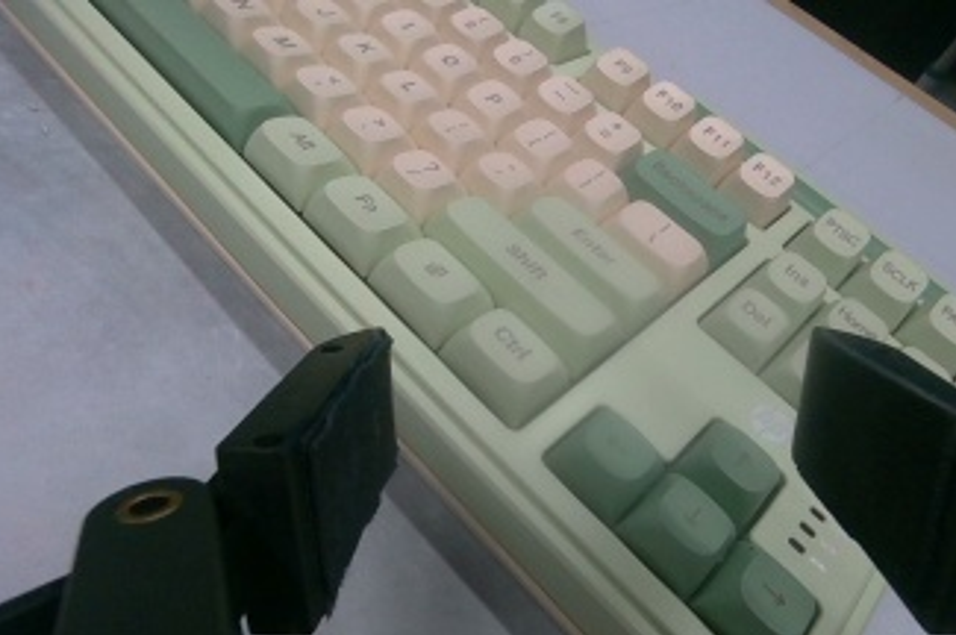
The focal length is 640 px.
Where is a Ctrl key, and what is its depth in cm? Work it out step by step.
Position in the image: (498, 354)
Edge pixels: (468, 326), (545, 403)
Apparent size = √((545 − 468)² + (403 − 326)²) = 109 px
Physical size ≈ 2.2 cm
Distance = focal length × physical size ÷ apparent size = 640 × 2.2 ÷ 109 = 12.9 cm
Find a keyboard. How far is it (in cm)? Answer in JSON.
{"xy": [466, 186], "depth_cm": 15.9}
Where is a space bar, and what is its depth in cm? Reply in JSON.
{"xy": [210, 74], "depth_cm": 15.3}
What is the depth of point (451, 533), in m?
0.133
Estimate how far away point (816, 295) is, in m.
0.162
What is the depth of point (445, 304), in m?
0.131
